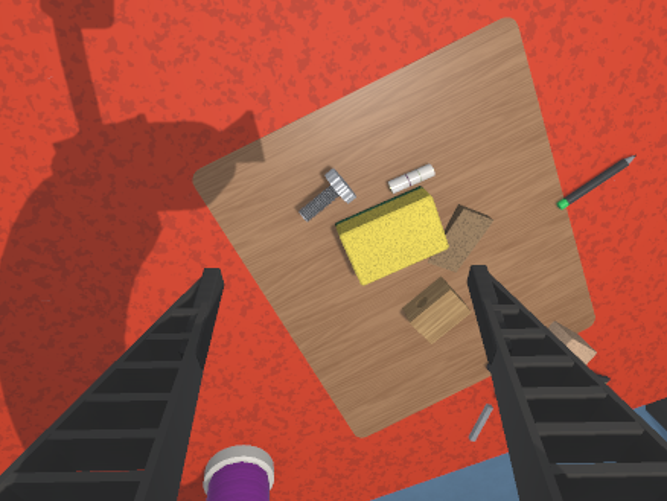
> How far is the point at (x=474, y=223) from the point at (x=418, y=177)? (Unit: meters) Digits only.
0.092
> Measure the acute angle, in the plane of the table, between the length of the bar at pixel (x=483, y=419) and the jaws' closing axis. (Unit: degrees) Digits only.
70
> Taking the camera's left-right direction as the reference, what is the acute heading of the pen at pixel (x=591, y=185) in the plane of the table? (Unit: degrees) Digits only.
34
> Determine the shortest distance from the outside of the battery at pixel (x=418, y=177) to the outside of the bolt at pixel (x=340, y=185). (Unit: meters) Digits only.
0.039
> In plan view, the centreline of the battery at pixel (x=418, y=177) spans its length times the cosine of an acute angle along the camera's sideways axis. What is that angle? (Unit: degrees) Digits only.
22
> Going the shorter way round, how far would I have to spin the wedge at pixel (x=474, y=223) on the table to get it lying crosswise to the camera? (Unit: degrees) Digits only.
67
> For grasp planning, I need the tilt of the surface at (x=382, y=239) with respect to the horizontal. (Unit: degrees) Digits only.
0
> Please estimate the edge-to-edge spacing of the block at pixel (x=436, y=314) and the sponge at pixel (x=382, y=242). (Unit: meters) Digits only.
0.053
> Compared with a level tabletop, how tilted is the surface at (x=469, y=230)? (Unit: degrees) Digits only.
11
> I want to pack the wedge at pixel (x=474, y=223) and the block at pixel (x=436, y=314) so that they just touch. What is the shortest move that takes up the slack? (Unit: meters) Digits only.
0.011
